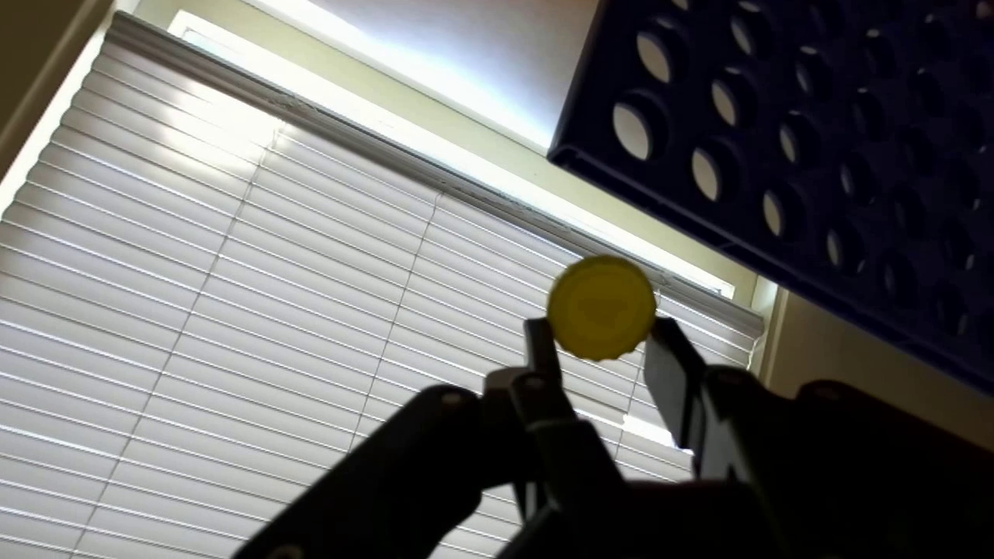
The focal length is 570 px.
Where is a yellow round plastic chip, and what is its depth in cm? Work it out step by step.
Pixel: (602, 300)
Endpoints: (547, 307), (655, 307)
Size in the image = 655 - 547 = 108 px
Actual size: about 3.0 cm
Depth = focal length * actual size / size in the image = 570 * 3.0 / 108 = 15.8 cm
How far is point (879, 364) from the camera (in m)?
0.83
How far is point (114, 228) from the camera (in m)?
0.55
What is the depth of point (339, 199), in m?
0.63
